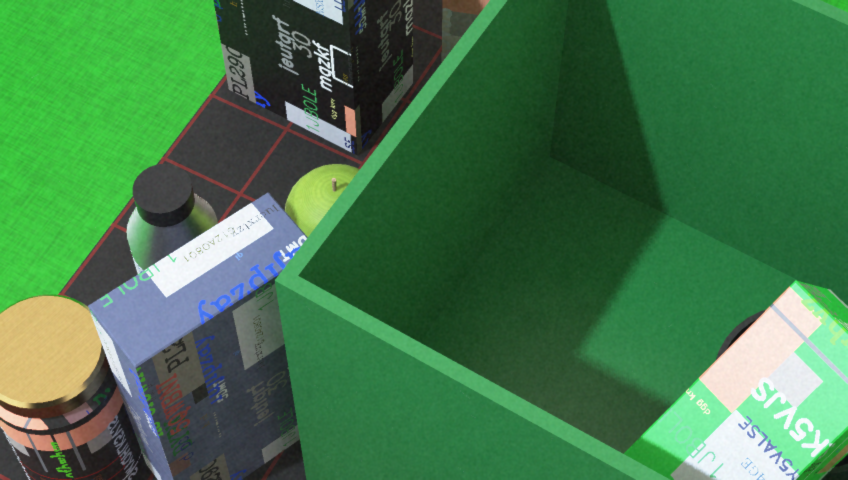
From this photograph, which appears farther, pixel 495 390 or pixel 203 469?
pixel 203 469

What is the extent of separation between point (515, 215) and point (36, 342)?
0.30 meters

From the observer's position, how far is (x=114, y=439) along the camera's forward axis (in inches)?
31.86

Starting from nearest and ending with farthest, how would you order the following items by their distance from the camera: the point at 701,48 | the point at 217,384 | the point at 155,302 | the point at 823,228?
the point at 155,302, the point at 217,384, the point at 701,48, the point at 823,228

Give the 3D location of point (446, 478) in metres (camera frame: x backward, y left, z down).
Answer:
(-0.737, -0.010, 0.110)

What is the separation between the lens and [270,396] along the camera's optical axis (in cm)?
80.9

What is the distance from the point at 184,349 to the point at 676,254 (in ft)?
1.10

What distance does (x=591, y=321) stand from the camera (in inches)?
35.74

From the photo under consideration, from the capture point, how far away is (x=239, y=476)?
855 mm

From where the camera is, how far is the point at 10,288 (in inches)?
70.41

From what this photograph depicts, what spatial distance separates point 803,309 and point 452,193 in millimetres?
211

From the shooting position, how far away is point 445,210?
2.698 feet

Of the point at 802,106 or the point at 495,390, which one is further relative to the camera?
the point at 802,106

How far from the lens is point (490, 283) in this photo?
921 mm

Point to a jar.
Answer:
(62,394)

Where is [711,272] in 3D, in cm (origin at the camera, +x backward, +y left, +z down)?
(-92.5, -16.6, 1.9)

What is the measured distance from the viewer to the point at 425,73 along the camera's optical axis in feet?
3.29

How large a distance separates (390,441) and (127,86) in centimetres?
127.4
